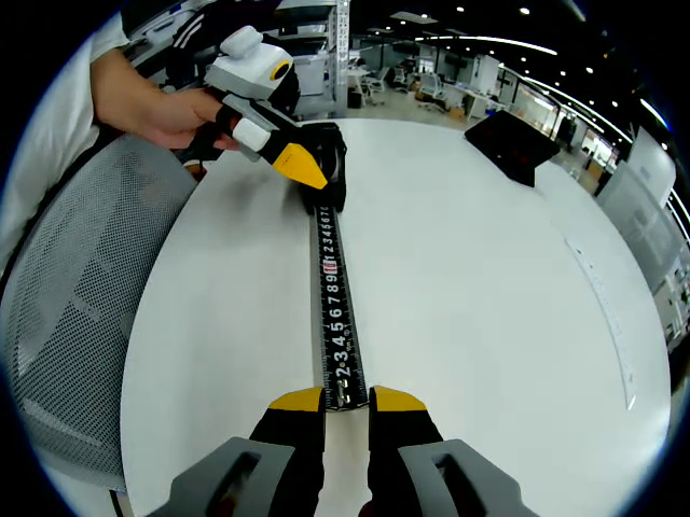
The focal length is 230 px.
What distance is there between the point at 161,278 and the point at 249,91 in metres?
0.222

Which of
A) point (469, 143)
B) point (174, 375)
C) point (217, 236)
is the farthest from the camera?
point (469, 143)

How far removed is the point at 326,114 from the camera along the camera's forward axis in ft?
3.012

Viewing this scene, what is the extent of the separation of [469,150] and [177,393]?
599 millimetres

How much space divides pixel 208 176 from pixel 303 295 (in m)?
0.305

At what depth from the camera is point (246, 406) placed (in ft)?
0.410

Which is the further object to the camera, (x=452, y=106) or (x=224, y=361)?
(x=452, y=106)

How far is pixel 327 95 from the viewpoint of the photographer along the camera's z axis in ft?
3.072

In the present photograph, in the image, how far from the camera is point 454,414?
0.125 m

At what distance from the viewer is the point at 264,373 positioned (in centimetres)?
14.1

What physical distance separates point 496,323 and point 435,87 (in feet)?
17.308

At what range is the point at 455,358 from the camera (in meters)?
0.149

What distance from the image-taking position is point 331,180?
0.686 feet

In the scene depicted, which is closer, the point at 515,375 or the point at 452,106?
the point at 515,375

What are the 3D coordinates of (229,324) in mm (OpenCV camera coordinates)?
(-94, 40, 160)

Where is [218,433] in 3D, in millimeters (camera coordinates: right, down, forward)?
(-89, 110, 110)

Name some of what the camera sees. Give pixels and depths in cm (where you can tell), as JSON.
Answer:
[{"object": "mesh chair", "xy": [76, 292]}, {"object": "black tape measure case", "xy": [326, 162], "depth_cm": 20.3}]

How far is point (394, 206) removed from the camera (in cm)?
25.0
